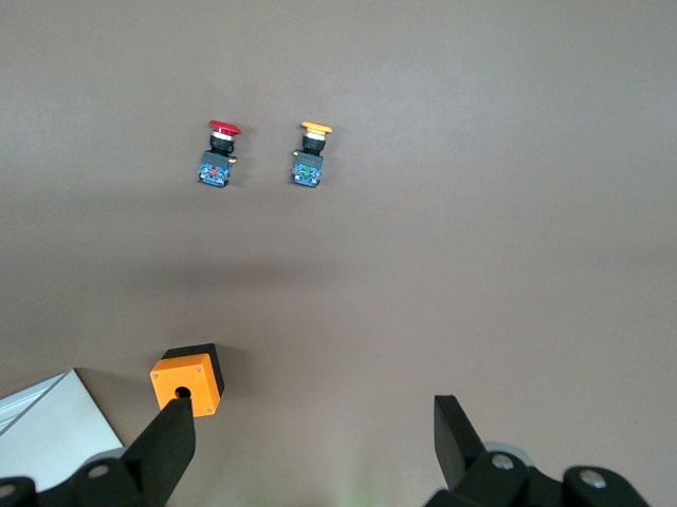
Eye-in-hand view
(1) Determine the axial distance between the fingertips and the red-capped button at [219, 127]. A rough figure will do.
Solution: 36cm
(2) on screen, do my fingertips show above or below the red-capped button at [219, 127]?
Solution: below
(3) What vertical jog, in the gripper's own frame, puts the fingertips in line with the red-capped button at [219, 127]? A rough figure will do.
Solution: 18cm up
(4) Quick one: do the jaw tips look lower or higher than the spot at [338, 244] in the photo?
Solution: lower
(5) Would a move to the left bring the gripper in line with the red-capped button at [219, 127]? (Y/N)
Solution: Y
